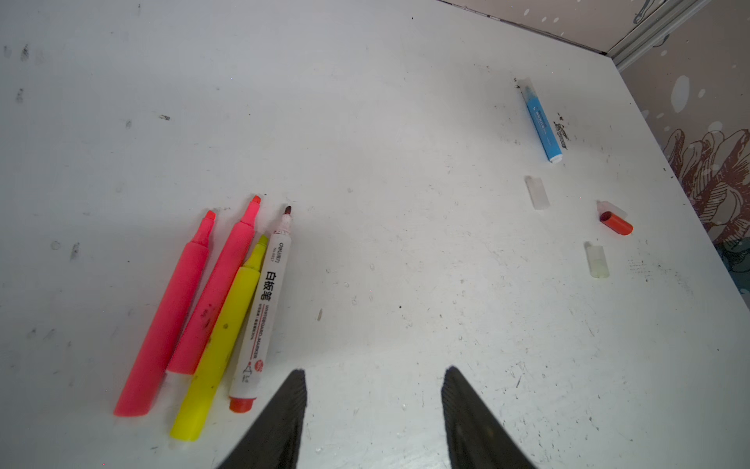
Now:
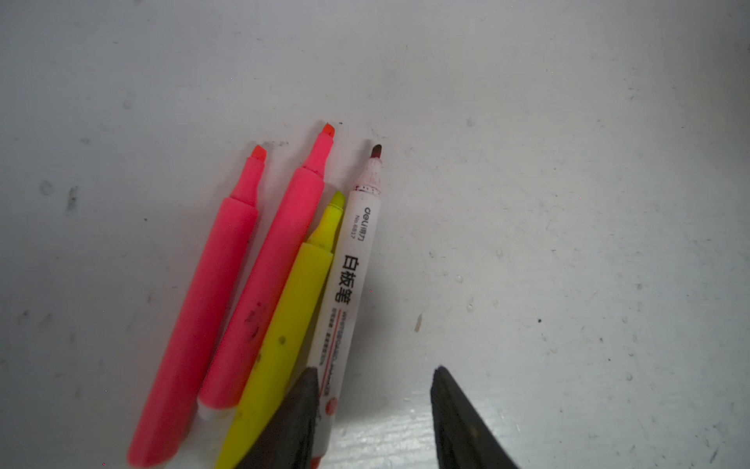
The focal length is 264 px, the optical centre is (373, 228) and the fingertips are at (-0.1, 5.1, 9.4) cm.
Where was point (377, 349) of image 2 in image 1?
[292, 333]
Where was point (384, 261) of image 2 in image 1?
[296, 276]
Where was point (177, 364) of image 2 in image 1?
[153, 348]
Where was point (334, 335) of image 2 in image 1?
[260, 320]
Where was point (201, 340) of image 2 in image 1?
[170, 332]
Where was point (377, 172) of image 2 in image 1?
[288, 222]
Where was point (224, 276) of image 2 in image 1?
[187, 290]
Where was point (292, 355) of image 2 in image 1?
[233, 335]
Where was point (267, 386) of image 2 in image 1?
[216, 356]
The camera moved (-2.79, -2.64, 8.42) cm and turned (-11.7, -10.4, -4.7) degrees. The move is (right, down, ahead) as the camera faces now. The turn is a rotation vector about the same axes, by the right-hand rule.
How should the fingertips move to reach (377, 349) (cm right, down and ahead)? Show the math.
Match in image 1: (292, 333)
Lens distortion: small
Corrected for the turn = (292, 333) rotated by (11.7, 10.4, 4.7) degrees = (340, 267)
Disparity in y = 267 - 349 = -82 px
Pixels from centre = 267 - 228 = 39 px
Depth = (focal length * move down - pixels from centre * move ahead) / disparity = (264 * (-2.64) - 39 * 8.42) / (-82) = (-696.96 - 328.38) / (-82) = -1025.34 / (-82) = 12.5 cm
Right of the camera ≈ 0.2 cm
Down from the camera ≈ 5.3 cm
From the fingertips = (right, down, depth) - fingertips = (0.2, 5.3, 12.5) - (-0.1, 5.1, 9.4) = (0.3, 0.2, 3.1) cm
Would closing now pinch that exact spot? no
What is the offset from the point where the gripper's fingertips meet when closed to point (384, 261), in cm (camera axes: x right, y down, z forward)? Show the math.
Match in image 1: (296, 276)
Lens distortion: small
Corrected for the turn = (296, 276) rotated by (11.7, 10.4, 4.7) degrees = (345, 217)
Disparity in y = 217 - 261 = -44 px
Pixels from centre = 217 - 228 = -11 px
Depth = (focal length * move down - pixels from centre * move ahead) / disparity = (264 * (-2.64) - (-11) * 8.42) / (-44) = (-696.96 - (-92.62)) / (-44) = -604.34 / (-44) = 13.7 cm
Right of the camera = (x - centre x) * depth / focal length = (384 - 373) * 13.7 / 264 = 0.6 cm
Down from the camera = (y - centre y) * depth / focal length = (261 - 228) * 13.7 / 264 = 1.7 cm
From the fingertips = (right, down, depth) - fingertips = (0.6, 1.7, 13.7) - (-0.1, 5.1, 9.4) = (0.7, -3.4, 4.3) cm
Would closing now pinch that exact spot? no
